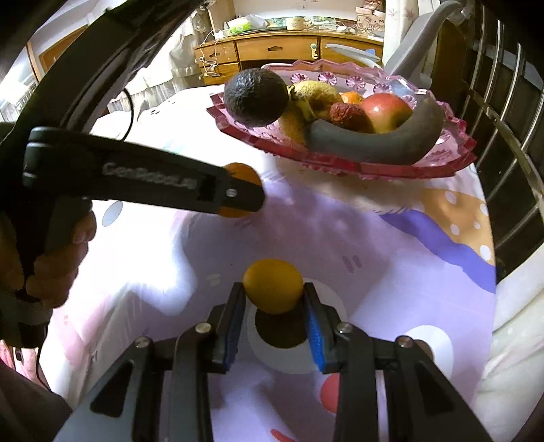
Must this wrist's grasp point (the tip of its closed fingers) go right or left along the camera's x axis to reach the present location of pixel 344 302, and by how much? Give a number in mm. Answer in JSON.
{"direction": "right", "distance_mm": 48}

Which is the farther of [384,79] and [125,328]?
[384,79]

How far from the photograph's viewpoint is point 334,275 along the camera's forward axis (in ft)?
0.468

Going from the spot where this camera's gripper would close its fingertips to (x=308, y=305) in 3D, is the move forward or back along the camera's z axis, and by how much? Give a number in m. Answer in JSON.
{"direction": "back", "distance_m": 0.029}

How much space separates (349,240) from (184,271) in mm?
134

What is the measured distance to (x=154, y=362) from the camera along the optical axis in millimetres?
60

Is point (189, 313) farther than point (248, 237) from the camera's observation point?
No

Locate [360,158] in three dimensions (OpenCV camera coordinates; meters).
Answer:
(0.067, -0.058, 0.142)

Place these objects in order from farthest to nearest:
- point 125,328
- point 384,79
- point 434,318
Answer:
1. point 384,79
2. point 125,328
3. point 434,318

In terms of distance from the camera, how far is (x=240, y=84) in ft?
0.443

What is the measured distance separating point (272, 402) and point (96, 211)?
12.35 inches

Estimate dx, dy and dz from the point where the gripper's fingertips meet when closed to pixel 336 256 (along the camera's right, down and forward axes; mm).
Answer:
(46, -20, 21)

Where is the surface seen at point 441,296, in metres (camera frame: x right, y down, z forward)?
(0.134, 0.049, 0.119)

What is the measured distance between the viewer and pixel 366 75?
21.9 centimetres

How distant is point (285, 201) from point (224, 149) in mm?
116

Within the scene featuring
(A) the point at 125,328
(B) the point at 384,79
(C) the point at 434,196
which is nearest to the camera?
(A) the point at 125,328

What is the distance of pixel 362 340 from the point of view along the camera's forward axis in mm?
68

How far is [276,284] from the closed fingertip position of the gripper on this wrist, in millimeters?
19

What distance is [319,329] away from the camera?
0.260ft

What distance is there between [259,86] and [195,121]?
0.215m

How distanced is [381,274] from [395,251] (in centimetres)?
2.5

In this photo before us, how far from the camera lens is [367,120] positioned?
0.146m

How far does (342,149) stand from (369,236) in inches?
2.85

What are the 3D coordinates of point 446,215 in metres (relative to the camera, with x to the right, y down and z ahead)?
(0.173, -0.019, 0.154)

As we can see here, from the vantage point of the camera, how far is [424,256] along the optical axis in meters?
0.139

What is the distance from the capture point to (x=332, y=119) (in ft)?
0.496

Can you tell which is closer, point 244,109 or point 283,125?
point 244,109
